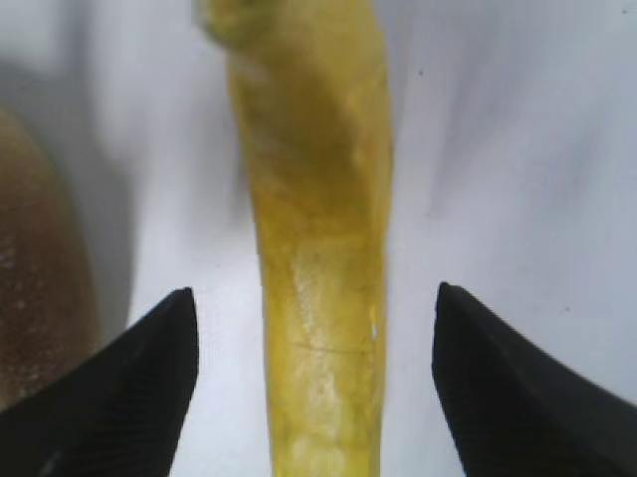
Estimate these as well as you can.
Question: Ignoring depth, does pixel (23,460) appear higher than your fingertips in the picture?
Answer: no

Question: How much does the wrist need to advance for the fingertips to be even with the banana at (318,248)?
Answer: 0.016 m

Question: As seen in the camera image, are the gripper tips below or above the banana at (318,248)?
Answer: below

